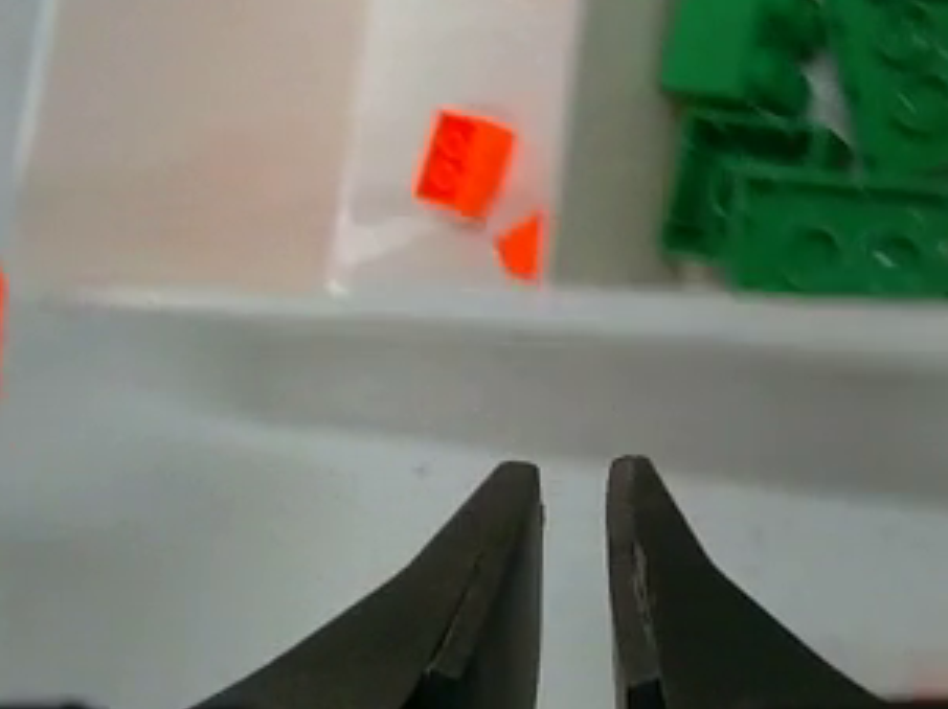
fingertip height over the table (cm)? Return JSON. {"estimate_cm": 12.7}
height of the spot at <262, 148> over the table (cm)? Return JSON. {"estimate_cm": 3.0}
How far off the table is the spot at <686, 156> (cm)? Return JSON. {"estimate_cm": 2.9}
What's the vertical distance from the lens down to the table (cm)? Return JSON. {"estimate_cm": 25.8}
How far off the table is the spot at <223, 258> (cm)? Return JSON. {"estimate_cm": 3.8}
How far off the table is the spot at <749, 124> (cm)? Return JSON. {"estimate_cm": 3.1}
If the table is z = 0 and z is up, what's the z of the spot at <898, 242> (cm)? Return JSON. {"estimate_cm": 2.6}
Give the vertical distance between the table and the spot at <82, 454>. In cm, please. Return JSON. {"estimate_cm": 0.0}
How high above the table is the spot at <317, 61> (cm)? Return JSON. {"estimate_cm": 1.7}
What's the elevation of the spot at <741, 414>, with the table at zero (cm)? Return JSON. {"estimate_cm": 0.0}
